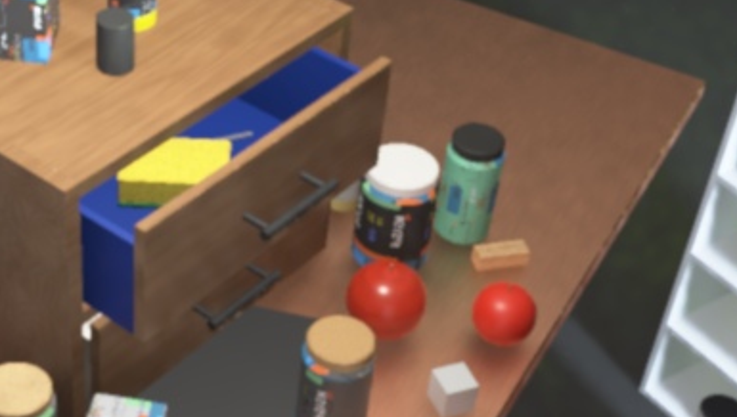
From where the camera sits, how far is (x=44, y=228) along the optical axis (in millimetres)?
1216

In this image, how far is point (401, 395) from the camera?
146.5 centimetres

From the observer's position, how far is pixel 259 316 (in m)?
1.529

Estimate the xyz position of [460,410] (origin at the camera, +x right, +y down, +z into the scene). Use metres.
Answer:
(0.091, 0.200, 1.450)

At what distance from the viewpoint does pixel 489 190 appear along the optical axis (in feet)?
5.277

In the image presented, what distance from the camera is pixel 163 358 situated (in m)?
1.408

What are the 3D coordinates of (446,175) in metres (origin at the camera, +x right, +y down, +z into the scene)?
(0.086, -0.037, 1.613)

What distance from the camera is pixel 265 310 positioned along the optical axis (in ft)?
5.042

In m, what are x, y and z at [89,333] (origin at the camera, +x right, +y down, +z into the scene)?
(-0.255, 0.114, 1.313)

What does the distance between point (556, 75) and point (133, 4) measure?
0.759 meters

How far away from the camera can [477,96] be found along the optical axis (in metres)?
1.892

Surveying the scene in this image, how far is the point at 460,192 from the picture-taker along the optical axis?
160.7cm

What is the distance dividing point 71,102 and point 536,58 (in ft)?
2.834

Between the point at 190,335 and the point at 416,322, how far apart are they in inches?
9.20

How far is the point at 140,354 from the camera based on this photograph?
4.487 feet
